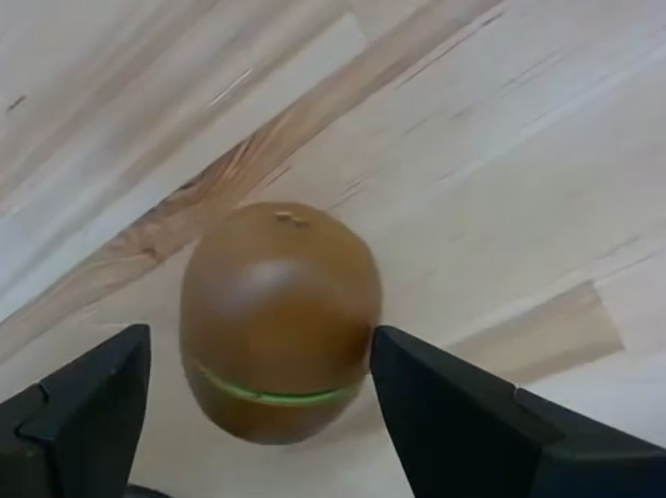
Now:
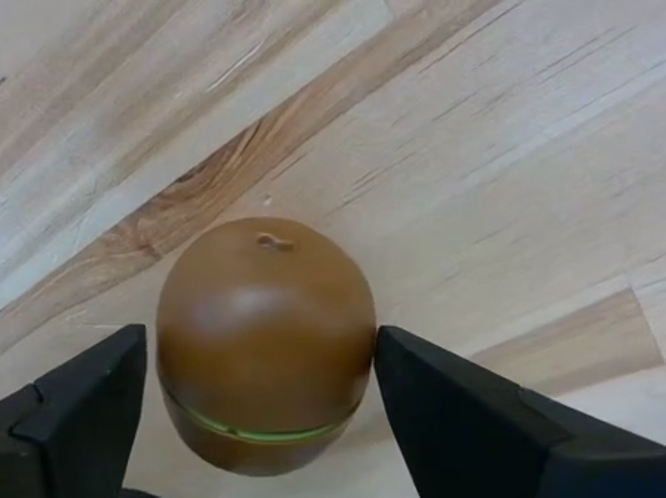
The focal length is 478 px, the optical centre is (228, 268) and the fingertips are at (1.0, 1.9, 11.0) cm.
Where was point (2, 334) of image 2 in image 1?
[14, 335]
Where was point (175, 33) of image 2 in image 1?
[176, 57]
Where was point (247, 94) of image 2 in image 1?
[240, 112]
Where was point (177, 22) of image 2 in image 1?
[178, 49]
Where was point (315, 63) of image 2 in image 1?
[300, 84]
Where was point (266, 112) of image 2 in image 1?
[258, 127]
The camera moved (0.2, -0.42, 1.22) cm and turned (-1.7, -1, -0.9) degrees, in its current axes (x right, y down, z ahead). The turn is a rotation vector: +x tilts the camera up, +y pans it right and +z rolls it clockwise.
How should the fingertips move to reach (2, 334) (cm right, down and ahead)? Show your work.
In image 1: (14, 335)
Lens distortion: small
Corrected for the turn = (14, 335) rotated by (1.7, 1, 0.9) degrees = (24, 317)
Disparity in x = 24 - 2 = 22 px
Pixels from centre = 24 - 228 = -204 px
Depth = (focal length * move right - pixels from centre * move ahead) / disparity = (478 * 0.2 - (-204) * 1.22) / 22 = (95.6 - (-248.88)) / 22 = 344.48 / 22 = 15.7 cm
Right of the camera = (x - centre x) * depth / focal length = (2 - 228) * 15.7 / 478 = -7.4 cm
Down from the camera = (y - centre y) * depth / focal length = (334 - 268) * 15.7 / 478 = 2.2 cm
Offset = (right, down, depth) - fingertips = (-7.4, 2.2, 15.7) - (1.0, 1.9, 11.0) = (-8.4, 0.3, 4.7) cm
Is that point where the fingertips would close? no
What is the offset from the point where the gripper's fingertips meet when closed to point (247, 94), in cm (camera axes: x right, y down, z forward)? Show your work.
In image 1: (240, 112)
Lens distortion: small
Corrected for the turn = (240, 112) rotated by (1.7, 1, 0.9) degrees = (251, 96)
Disparity in x = 251 - 247 = 4 px, too small to triangulate
Estimated depth: about 11.3 cm
Right of the camera = (x - centre x) * depth / focal length = (247 - 228) * 11.3 / 478 = 0.4 cm
Down from the camera = (y - centre y) * depth / focal length = (94 - 268) * 11.3 / 478 = -4.1 cm
Offset = (right, down, depth) - fingertips = (0.4, -4.1, 11.3) - (1.0, 1.9, 11.0) = (-0.6, -6.0, 0.3) cm
Is that point where the fingertips would close? no
